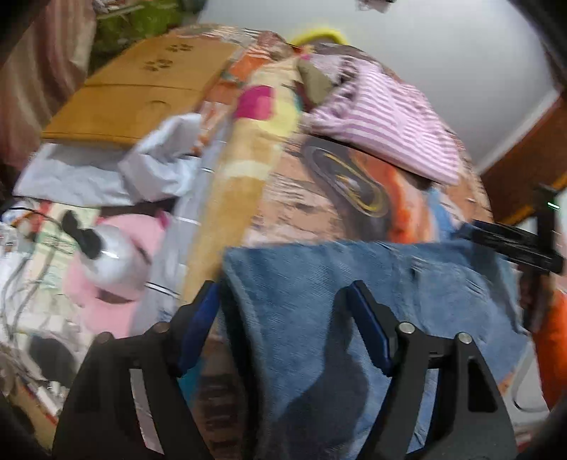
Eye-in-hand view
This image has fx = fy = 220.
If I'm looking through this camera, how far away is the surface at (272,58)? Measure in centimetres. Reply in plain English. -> Seen from the camera, the surface at (272,58) lies at a depth of 67.2 cm.
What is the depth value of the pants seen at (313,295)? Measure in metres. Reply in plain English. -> Measured from the camera, the pants seen at (313,295) is 0.100 m away.
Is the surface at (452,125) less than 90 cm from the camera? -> No.
